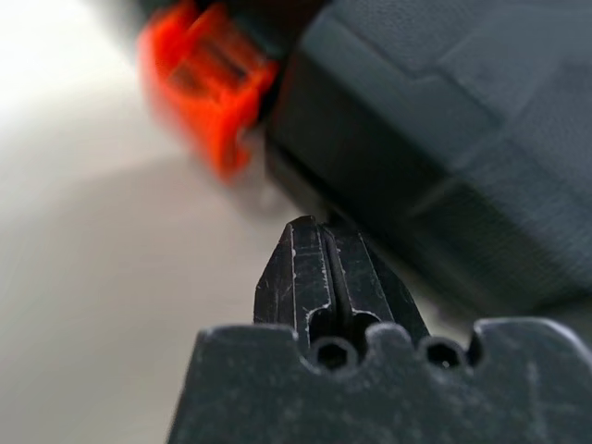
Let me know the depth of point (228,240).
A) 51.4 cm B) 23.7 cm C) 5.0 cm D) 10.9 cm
D)
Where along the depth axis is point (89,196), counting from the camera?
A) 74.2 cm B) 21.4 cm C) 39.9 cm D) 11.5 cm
D)
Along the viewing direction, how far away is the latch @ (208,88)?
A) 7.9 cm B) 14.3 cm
A)
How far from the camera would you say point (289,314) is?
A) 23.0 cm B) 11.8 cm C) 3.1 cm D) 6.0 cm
D)
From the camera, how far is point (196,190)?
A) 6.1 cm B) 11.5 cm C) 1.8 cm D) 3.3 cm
B)
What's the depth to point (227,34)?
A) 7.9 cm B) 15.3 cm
A)
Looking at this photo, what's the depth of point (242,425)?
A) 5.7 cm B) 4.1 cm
B)
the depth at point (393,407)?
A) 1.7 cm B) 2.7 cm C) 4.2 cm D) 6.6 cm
C)
